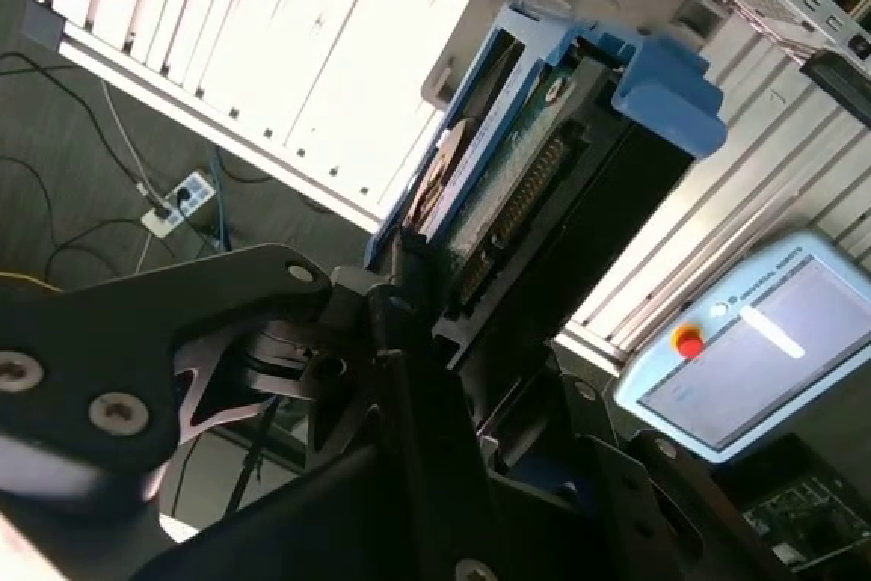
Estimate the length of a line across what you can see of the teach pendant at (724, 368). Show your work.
True size: about 29.9 cm
Edges: (648, 423), (860, 272)
Apparent size = sqrt((860 - 648)^2 + (423 - 272)^2) = 260 px
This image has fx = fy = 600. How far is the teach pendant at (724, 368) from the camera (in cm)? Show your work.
Depth = focal length * true size / apparent size = 600 * 29.9 / 260 = 69.0 cm
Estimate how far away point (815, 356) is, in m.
0.726
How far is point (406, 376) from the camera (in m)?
0.093
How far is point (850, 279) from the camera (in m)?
0.660
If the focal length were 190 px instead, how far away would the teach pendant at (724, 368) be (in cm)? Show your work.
Depth = focal length * true size / apparent size = 190 * 29.9 / 260 = 21.9 cm
